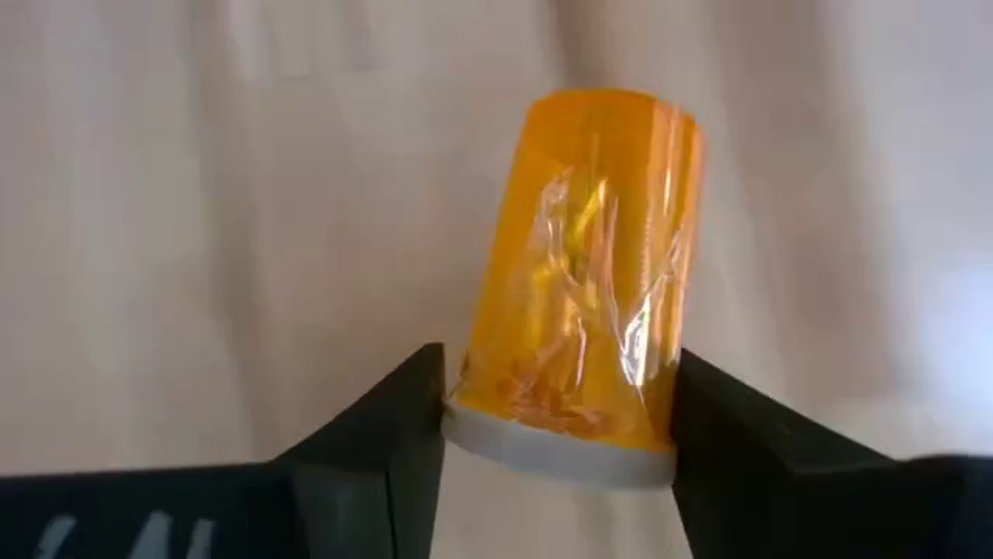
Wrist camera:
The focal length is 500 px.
How long is the orange bottle, as best you can tell? Reply in plain English. -> It measures roughly 6.7 cm.
2 cm wide hole, the orange bottle pass or not
Return a boolean. -> false
Guess how far the orange bottle is from the lens. Reply in plain English. -> Maybe 7.9 cm.
